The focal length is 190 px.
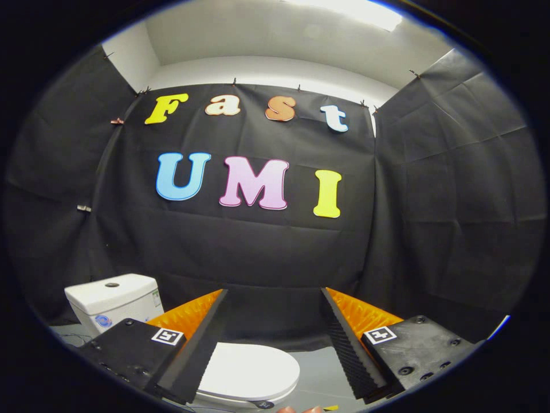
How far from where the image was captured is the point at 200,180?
949mm

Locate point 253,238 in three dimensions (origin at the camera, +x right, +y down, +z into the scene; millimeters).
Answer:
(-108, 185, 920)

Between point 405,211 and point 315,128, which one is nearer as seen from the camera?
point 405,211

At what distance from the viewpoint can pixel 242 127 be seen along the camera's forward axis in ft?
3.448

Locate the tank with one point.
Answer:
[113,299]

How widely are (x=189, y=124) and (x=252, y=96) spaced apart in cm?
49.7

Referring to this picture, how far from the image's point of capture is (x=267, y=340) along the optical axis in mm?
841

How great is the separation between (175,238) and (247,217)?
0.407 metres

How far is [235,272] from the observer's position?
2.884 feet

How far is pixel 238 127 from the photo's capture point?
1047mm

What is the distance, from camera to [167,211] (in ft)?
2.914

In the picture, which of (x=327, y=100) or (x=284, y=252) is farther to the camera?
(x=327, y=100)

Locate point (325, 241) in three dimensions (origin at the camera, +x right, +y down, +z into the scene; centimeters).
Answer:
(27.0, 21.2, 96.9)

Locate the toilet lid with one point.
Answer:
[248, 371]

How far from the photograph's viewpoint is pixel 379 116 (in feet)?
3.577

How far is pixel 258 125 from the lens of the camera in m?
1.064

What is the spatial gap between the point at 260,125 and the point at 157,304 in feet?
3.833

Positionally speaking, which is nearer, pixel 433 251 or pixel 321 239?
pixel 433 251

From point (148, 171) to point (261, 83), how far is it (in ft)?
3.622
